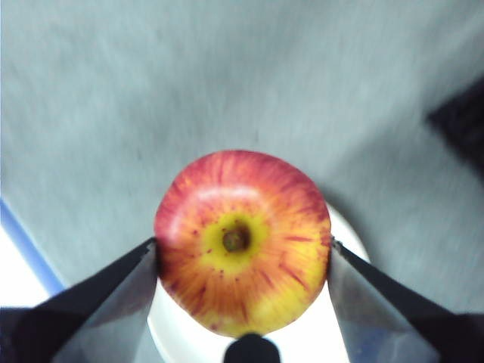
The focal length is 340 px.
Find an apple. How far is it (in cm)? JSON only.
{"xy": [243, 226], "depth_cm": 11.5}
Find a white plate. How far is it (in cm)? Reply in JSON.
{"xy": [182, 340], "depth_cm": 32.7}
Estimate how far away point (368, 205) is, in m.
0.30
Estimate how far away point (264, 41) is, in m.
0.32
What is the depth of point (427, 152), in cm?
29.2
